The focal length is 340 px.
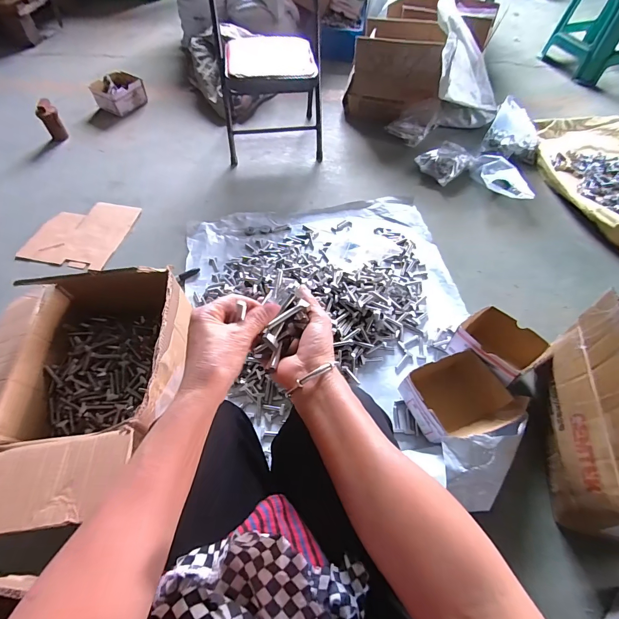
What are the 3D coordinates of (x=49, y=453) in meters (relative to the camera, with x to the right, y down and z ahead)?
(-0.392, 0.217, 0.518)

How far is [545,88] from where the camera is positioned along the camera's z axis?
5.257ft

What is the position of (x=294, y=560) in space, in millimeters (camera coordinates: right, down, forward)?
(-11, 189, 259)

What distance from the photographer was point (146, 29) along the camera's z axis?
196.6 centimetres

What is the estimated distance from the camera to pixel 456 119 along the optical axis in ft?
4.36

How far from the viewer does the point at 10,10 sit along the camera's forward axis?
171.2cm

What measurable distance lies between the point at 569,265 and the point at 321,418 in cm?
89.1

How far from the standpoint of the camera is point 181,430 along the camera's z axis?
27.4 centimetres

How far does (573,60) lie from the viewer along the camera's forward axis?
156.9cm

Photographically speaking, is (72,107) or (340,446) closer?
(340,446)

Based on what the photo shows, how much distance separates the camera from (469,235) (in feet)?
3.36

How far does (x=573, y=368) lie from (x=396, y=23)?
139.3cm

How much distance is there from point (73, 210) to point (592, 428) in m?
1.42

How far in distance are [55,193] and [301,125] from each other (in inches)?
36.29

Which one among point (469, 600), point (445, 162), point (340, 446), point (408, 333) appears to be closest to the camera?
point (469, 600)

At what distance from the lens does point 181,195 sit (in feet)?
3.74

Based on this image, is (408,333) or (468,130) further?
(468,130)

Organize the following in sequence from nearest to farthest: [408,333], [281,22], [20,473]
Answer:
[20,473], [408,333], [281,22]

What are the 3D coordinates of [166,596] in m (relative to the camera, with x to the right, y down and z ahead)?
(-0.103, 0.207, 0.248)

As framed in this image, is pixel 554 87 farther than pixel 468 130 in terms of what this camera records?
Yes

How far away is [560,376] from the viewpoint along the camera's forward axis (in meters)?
0.67

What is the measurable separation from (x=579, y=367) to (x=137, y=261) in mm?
1050

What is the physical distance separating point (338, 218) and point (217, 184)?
1.428ft
